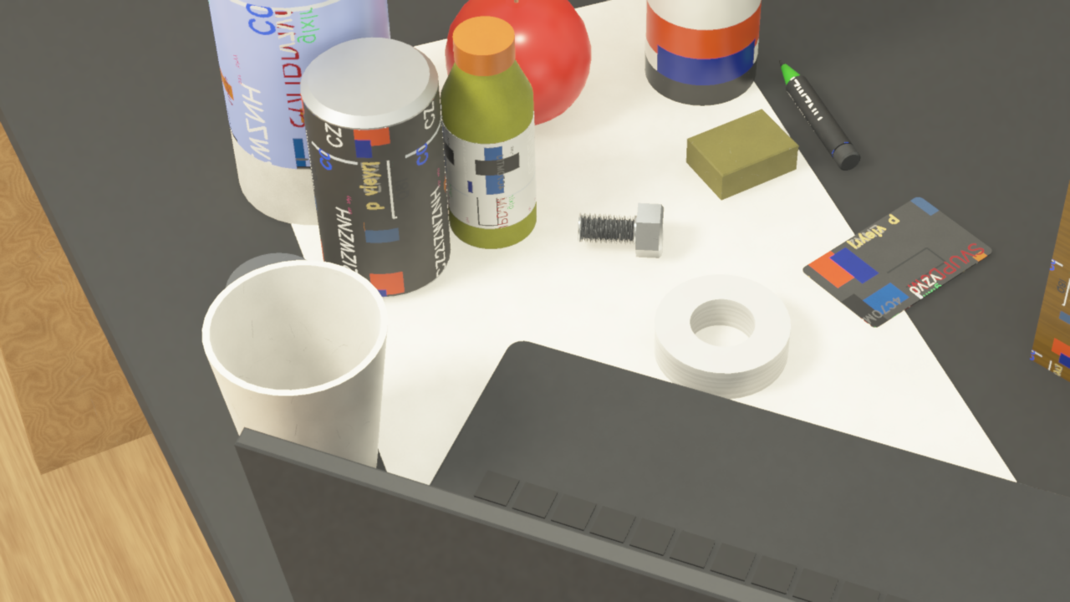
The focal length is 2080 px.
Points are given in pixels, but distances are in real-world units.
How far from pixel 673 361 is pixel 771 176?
155 millimetres

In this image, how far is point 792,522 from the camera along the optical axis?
93.6cm

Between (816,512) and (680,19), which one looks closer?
(816,512)

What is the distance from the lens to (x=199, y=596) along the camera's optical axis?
177.8 cm

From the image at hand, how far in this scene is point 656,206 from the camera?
1.063 meters

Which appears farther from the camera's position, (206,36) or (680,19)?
(206,36)

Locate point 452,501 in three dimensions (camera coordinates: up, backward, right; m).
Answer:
(-0.069, -0.714, -0.028)

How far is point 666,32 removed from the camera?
1127 mm

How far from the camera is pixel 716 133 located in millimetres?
1110

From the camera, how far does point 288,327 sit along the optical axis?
96.1 centimetres

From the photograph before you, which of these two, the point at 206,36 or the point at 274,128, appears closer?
the point at 274,128

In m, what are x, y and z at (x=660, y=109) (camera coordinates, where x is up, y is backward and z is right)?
(0.106, -1.153, 0.070)

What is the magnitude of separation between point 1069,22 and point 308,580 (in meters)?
0.618

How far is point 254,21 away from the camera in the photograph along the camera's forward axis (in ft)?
3.281

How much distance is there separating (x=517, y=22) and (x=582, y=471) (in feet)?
0.866

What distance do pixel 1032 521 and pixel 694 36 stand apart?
1.096ft

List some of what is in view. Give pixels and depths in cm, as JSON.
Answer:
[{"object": "cup", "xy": [300, 349], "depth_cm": 97.1}, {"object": "can", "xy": [378, 162], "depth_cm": 98.4}]

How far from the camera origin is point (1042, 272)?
3.479 feet
